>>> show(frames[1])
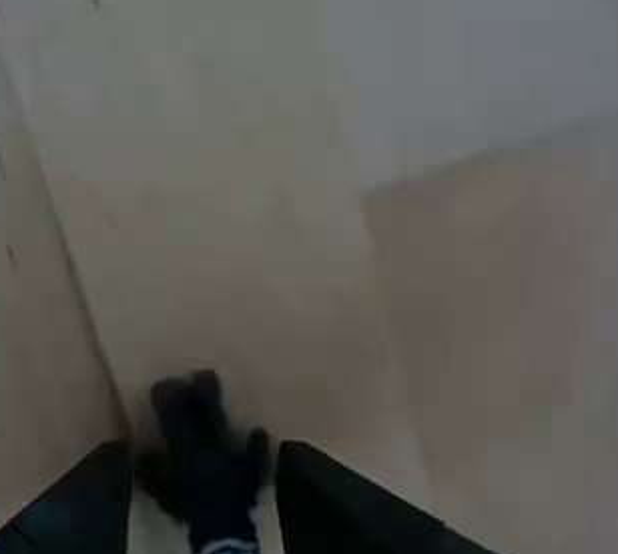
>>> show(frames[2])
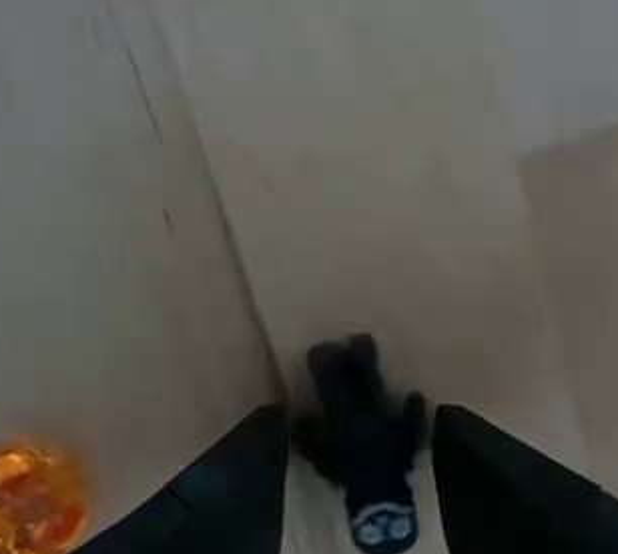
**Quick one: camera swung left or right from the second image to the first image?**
right

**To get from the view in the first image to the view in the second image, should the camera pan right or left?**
left

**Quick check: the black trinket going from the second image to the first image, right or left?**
left

